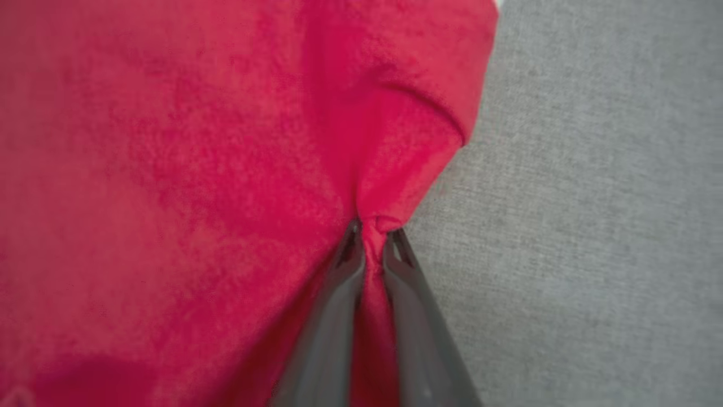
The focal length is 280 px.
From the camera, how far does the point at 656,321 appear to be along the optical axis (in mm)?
98

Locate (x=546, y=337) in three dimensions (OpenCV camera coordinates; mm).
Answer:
(66, 48, 97)

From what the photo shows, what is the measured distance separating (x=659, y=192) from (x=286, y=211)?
0.463 feet

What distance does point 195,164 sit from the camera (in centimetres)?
10.2

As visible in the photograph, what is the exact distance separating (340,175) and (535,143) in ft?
0.241

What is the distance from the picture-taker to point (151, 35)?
10.6 centimetres

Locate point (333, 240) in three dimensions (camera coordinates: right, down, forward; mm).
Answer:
(-9, 13, 96)

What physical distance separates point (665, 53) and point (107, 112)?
0.226m

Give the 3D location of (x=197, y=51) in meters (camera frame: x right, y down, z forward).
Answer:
(-0.063, -0.058, 0.106)

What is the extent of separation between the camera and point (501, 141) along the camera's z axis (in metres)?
0.103

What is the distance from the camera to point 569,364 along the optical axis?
96 millimetres

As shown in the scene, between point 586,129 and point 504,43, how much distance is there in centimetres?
4.6

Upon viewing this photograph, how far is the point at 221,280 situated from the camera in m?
0.094

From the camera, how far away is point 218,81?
10.5 cm

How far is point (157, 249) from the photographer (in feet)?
0.313

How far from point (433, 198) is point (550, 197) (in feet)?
0.142

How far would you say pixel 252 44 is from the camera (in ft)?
0.345

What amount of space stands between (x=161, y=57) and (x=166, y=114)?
0.024 metres
